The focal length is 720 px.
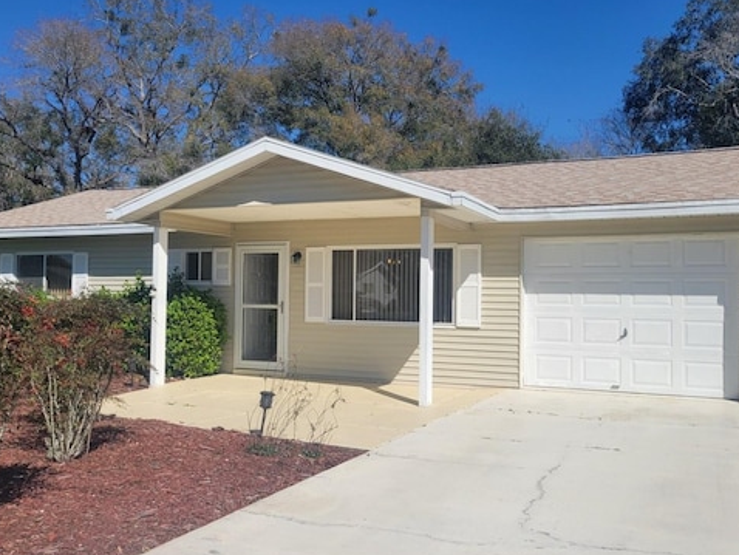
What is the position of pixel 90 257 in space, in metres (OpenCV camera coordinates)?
(-5.48, -0.39, 14.18)

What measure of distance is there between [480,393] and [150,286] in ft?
19.5

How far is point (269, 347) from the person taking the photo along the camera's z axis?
496 inches

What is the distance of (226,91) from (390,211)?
22.5 metres

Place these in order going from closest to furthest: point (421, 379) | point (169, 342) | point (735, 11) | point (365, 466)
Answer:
point (365, 466) → point (421, 379) → point (169, 342) → point (735, 11)

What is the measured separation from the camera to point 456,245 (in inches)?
431

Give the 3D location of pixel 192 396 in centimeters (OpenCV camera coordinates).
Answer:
(-248, 167, 1010)

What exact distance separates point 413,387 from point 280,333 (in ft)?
8.84

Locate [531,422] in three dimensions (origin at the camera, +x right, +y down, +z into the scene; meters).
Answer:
(1.85, 1.66, 8.19)

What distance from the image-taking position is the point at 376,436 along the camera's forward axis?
7514 millimetres

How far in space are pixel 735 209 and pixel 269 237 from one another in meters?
7.20

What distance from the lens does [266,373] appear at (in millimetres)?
12394

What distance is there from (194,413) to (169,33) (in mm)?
26880

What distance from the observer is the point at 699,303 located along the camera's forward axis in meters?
9.52

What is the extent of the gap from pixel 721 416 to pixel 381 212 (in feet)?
17.1

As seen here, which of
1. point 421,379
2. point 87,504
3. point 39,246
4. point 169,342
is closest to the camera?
point 87,504

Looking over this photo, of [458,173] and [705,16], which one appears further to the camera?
[705,16]

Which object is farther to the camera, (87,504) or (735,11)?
(735,11)

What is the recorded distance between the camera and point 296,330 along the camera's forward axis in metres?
12.3

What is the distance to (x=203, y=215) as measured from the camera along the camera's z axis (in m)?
11.6

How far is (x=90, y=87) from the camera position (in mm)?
29898

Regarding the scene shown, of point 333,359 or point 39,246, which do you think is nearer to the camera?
point 333,359

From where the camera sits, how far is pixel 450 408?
9060mm
